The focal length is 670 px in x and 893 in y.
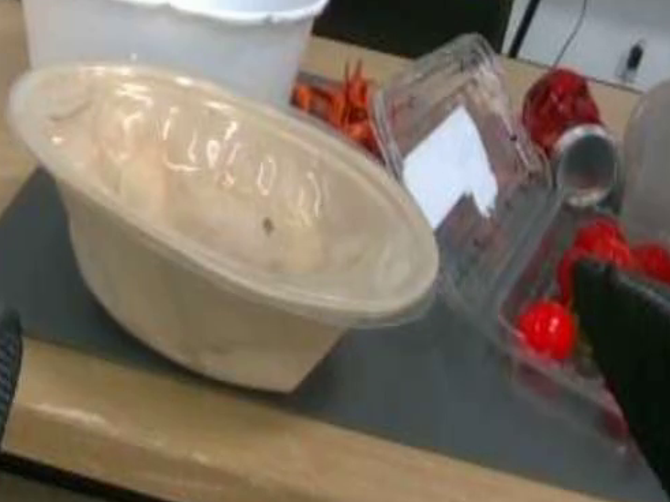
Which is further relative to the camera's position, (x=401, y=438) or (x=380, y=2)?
(x=380, y=2)

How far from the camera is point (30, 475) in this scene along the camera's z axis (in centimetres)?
108.3

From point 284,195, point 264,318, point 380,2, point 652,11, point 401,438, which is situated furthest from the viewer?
point 652,11

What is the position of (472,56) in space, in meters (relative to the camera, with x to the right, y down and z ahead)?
(0.091, -0.097, 0.464)

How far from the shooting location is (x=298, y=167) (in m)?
0.335

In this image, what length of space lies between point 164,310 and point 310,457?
74 mm

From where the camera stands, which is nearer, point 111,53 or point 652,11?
point 111,53

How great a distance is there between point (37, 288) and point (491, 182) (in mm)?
278

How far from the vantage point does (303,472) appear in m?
0.262

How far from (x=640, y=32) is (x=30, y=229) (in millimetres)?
2987

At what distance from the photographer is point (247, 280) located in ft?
0.744

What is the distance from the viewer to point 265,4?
1.687 feet

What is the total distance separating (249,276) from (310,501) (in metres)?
0.075

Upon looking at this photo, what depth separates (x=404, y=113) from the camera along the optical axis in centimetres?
36.5

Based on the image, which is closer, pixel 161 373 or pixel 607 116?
pixel 161 373

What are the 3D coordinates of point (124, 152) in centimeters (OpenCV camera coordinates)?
(-10.7, -3.7, 32.8)

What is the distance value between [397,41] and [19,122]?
53.2cm

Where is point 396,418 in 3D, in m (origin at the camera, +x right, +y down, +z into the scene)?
(0.026, 0.056, 0.301)

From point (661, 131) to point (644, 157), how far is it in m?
0.029

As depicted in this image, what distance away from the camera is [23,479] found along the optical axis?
3.542ft

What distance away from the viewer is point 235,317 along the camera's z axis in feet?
0.824

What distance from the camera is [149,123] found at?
0.336 m

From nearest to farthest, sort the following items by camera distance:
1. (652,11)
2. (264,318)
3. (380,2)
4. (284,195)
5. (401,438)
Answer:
(264,318) → (401,438) → (284,195) → (380,2) → (652,11)
